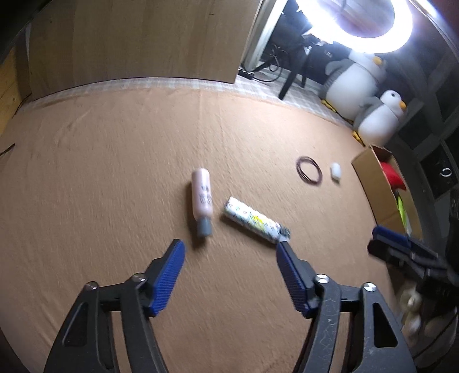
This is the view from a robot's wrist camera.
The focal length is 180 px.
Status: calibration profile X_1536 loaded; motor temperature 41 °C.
(1) camera to the object at (255, 222) distance pls
Solution: Approx. 18.6 centimeters.
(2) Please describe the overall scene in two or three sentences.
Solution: A brown tabletop holds two slender, light-coloured objects near its centre, with a small dark ring and a small pale item farther to the right. Two penguin figures and a bright ring-shaped light are at the upper right, above an open cardboard box containing colourful items. Black mechanical gripper parts are visible along the lower edge, and another dark mechanical device is at the right.
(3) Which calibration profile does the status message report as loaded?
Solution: The loaded calibration profile is X_1536.
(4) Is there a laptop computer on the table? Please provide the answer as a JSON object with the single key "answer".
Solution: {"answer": "no"}
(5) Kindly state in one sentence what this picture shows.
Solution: The picture shows black robotic gripper parts over a brown table with several small objects, an open cardboard box and two penguin figures.
(6) Quick check: the object at (255, 222) wider than 4 centimeters?
Solution: No.
